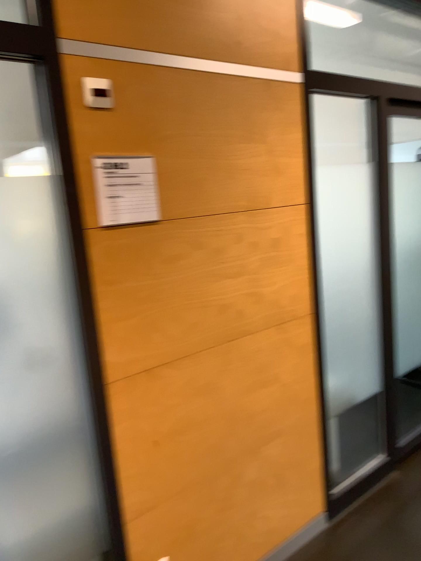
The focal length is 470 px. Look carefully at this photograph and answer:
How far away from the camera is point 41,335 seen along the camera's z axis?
1377 mm

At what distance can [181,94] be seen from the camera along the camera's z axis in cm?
163

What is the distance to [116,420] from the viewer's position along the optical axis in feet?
5.07

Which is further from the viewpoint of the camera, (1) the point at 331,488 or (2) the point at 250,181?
(1) the point at 331,488

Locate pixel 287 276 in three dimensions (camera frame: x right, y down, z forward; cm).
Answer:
(35, 1, 208)

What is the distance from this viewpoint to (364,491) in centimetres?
251

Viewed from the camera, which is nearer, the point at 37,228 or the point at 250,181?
the point at 37,228

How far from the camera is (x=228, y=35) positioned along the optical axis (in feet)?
5.74

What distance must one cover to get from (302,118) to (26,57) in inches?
47.9

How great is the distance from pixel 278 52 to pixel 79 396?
1548 mm

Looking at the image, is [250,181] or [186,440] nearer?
[186,440]

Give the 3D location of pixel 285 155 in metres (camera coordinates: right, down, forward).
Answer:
(0.33, -0.51, 2.01)

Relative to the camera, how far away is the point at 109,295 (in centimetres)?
150

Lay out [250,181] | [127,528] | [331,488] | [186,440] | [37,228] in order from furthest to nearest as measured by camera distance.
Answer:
[331,488] → [250,181] → [186,440] → [127,528] → [37,228]

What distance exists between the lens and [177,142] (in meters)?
1.64

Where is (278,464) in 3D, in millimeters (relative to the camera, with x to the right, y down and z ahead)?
(316, 871, 2129)

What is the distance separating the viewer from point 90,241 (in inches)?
56.7

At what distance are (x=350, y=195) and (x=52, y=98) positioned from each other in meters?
1.60

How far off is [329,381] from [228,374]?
76 cm

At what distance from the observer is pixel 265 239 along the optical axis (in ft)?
6.45

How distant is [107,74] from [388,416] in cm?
234

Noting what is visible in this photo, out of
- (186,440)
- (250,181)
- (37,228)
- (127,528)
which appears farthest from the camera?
(250,181)

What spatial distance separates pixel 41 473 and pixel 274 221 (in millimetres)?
1284
